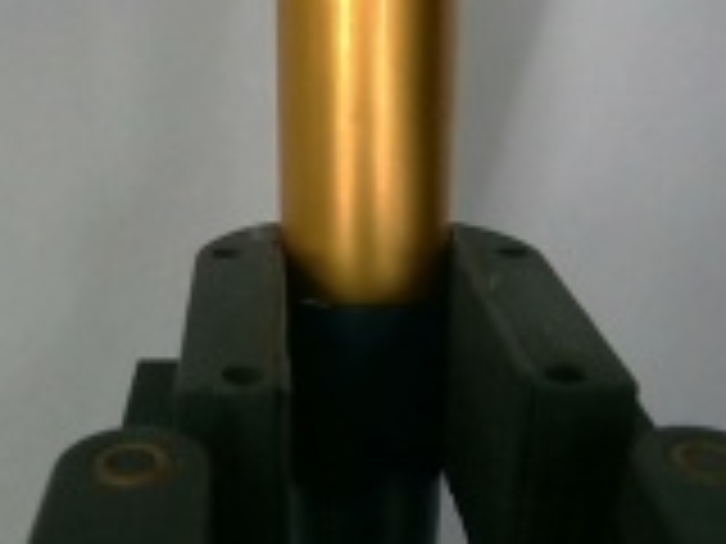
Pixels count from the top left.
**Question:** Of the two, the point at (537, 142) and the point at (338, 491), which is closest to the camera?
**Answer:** The point at (338, 491).

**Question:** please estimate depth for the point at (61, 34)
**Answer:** 0.148 metres.

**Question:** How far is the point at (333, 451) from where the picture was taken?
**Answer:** 0.093 metres.

